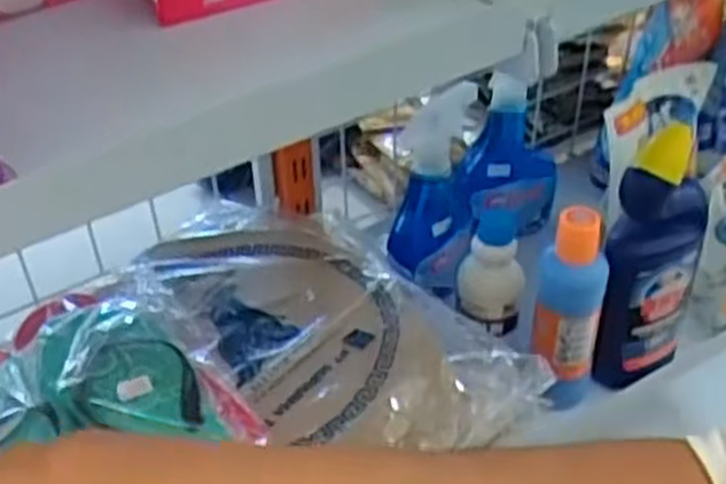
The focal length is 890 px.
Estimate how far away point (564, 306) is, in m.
0.676
